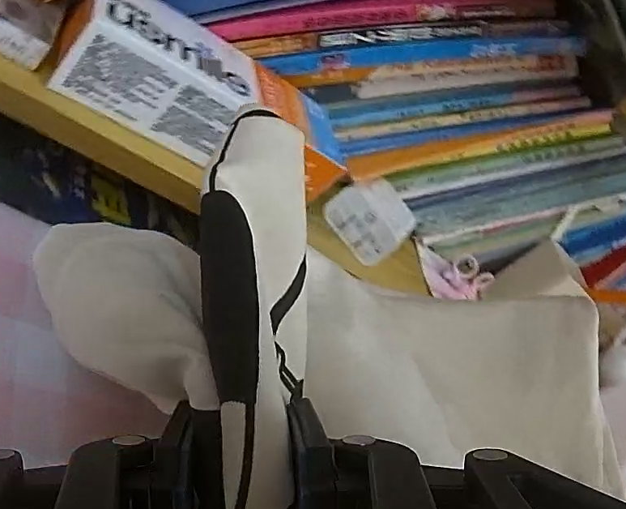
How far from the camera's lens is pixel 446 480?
0.097 meters

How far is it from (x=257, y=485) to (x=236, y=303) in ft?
0.125

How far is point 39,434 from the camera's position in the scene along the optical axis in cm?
17.9

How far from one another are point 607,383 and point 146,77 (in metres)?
0.411

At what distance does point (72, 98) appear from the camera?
230mm

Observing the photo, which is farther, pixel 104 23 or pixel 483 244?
pixel 483 244

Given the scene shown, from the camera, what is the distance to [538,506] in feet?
0.267

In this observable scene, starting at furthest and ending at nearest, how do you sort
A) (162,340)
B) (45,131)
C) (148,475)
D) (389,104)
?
(389,104) > (45,131) > (162,340) > (148,475)

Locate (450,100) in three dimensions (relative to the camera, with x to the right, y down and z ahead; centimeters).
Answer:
(8.4, -9.2, 34.9)

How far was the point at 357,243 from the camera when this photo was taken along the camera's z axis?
33.5cm

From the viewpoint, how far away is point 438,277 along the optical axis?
406mm

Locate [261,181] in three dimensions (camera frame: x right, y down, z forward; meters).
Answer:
(-0.012, -0.018, 0.146)

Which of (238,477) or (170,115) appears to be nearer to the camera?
(238,477)

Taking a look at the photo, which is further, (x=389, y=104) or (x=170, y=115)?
(x=389, y=104)

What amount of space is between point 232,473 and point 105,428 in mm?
108

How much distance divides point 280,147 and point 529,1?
21.4cm

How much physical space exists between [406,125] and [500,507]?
0.976 feet

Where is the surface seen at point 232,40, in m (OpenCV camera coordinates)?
(-0.038, -0.107, 0.286)

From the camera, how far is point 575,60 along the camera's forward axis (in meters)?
0.351

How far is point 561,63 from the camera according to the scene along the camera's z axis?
1.151ft

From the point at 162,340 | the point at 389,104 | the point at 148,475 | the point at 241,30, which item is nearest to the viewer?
the point at 148,475

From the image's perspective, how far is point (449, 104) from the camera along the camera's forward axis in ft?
1.149

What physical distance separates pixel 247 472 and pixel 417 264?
299 millimetres
